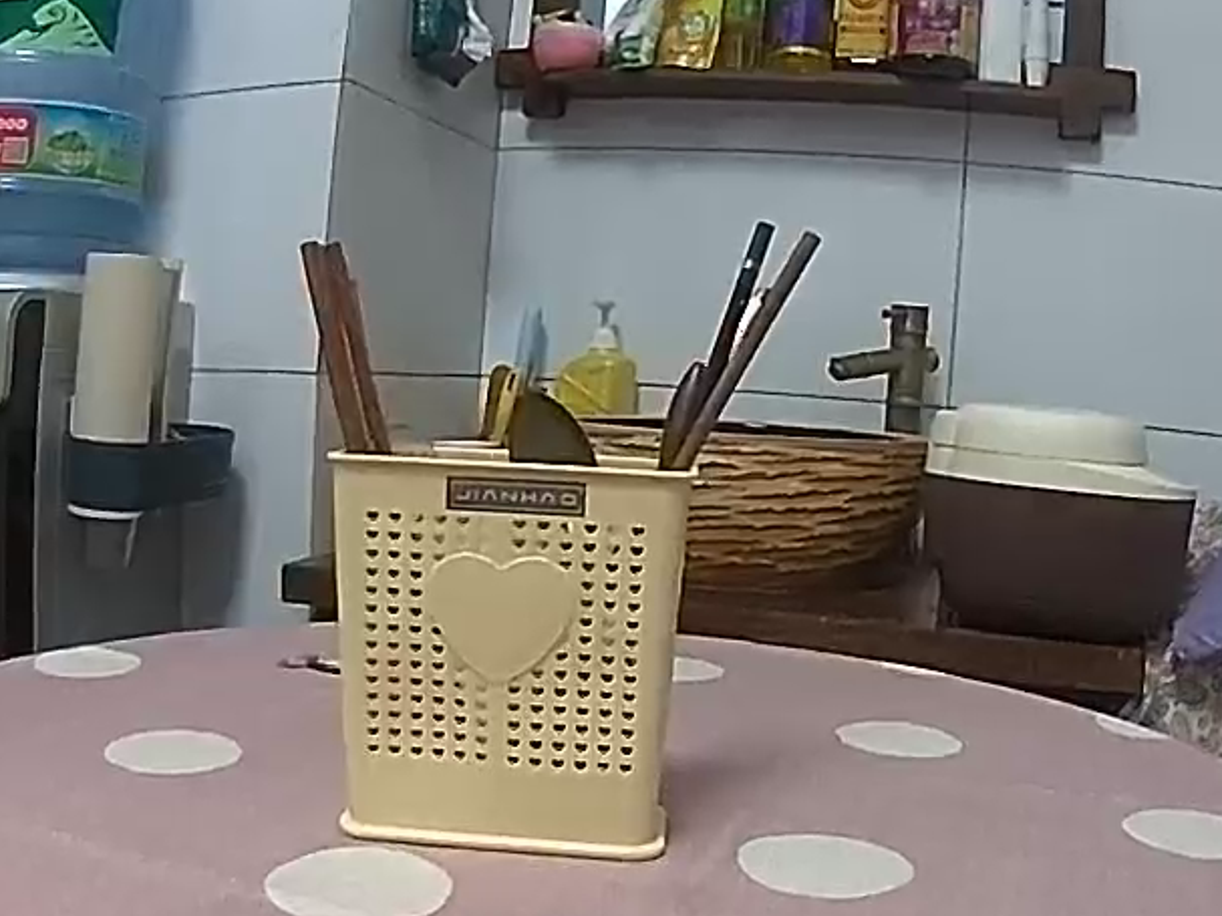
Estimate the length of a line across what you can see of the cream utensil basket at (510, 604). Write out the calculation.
Physical size ≈ 13.2 cm
Edge pixels: (338, 635), (671, 662)
Size in the image = √((671 - 338)² + (662 - 635)²) = 334 px
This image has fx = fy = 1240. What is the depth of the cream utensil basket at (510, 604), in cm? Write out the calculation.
Depth = focal length × physical size / size in the image = 1240 × 13.2 / 334 = 49.0 cm
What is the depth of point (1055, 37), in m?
1.338
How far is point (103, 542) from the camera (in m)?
1.027
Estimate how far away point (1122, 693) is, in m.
0.996
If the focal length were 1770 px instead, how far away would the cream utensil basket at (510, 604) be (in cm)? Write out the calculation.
Depth = focal length × physical size / size in the image = 1770 × 13.2 / 334 = 70.0 cm
